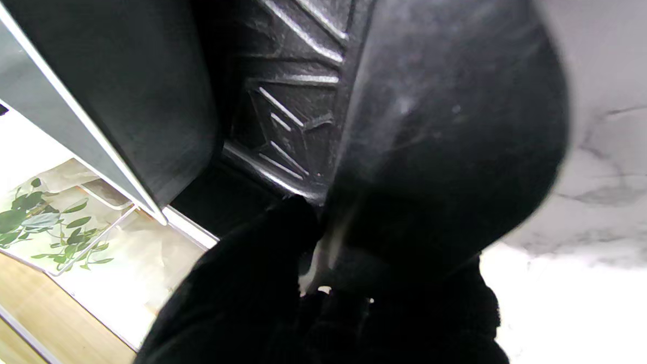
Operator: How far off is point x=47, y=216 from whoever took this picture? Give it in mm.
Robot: 782 millimetres
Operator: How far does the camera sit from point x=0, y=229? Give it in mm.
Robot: 736 millimetres
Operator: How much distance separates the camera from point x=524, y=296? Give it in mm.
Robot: 156 millimetres
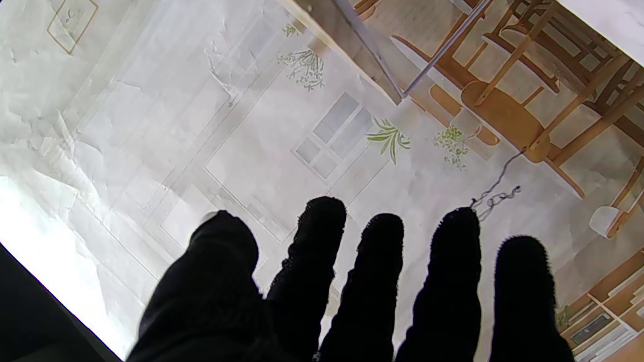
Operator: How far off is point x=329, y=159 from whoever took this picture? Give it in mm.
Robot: 649 millimetres
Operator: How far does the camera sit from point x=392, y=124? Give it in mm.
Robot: 620 millimetres
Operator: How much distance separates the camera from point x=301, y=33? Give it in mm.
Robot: 660 millimetres
